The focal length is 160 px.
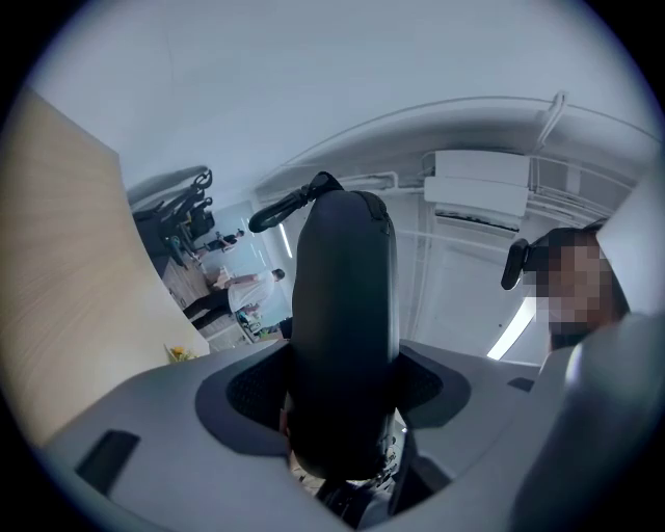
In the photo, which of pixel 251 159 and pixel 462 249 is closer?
pixel 251 159

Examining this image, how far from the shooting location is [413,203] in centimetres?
207.2

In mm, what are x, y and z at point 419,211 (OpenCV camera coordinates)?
(1223, -758, 2046)

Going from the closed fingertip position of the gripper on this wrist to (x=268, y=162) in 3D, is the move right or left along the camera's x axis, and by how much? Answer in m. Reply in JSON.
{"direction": "left", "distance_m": 0.784}

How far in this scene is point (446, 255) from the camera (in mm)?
2040

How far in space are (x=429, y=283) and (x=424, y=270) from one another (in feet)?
0.863

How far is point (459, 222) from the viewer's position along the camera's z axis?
1.363 metres

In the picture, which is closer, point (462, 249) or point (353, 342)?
point (353, 342)

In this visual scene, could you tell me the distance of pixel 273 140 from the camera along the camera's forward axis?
0.963 metres

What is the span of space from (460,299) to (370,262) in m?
2.876

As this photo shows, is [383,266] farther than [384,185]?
No

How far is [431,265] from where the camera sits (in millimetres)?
2284

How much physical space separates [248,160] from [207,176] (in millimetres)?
440

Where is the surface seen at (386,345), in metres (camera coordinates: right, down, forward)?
(0.029, 0.046, 0.081)

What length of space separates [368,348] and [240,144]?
1347 millimetres

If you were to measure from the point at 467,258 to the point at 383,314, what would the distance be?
252.4cm

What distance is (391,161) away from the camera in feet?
6.298

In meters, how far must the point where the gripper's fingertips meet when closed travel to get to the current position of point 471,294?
2.781

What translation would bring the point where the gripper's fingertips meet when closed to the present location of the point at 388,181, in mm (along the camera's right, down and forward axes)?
(635, -1046, 1595)

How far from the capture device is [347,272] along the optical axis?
0.087 meters

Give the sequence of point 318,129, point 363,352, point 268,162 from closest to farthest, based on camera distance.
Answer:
1. point 363,352
2. point 318,129
3. point 268,162

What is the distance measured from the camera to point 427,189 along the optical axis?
140.7cm

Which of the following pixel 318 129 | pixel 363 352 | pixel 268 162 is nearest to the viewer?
pixel 363 352

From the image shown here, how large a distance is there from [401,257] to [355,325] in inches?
111.79

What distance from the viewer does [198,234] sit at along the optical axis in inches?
83.33

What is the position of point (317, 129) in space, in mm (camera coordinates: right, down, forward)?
(-124, -979, 931)

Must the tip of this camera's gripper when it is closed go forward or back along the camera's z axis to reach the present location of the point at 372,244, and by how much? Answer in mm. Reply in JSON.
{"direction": "back", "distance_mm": 23}
